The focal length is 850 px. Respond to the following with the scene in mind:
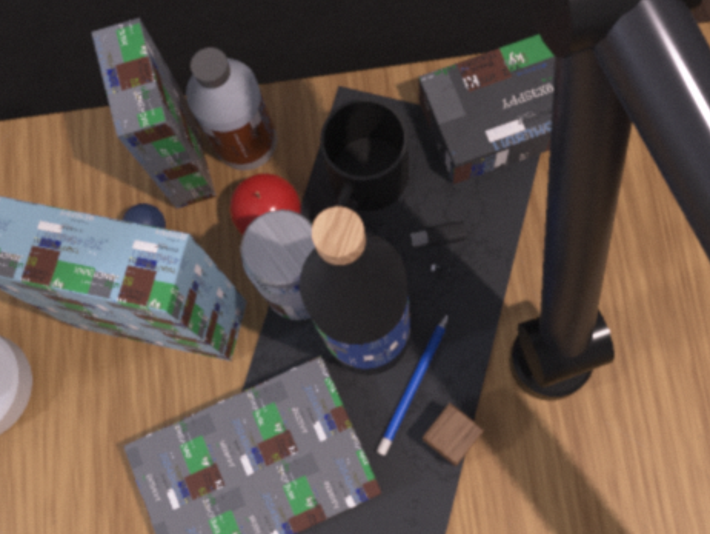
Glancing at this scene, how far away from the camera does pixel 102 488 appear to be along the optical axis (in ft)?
2.501

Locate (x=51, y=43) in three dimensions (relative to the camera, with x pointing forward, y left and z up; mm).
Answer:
(1312, 460, 338)

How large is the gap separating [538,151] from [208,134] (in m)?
0.307

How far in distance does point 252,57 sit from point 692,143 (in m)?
1.147

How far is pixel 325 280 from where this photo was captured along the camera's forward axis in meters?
0.555

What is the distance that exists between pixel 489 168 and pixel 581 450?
0.886 feet

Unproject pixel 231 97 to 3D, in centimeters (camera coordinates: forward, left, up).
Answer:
(72.1, 10.4, 14.2)

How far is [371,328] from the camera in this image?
58.7 cm

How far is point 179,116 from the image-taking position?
2.446 ft

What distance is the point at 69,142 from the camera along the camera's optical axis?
85.7 cm

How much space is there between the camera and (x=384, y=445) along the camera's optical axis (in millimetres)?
743

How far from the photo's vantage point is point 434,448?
29.10 inches

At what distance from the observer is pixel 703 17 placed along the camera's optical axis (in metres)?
1.562
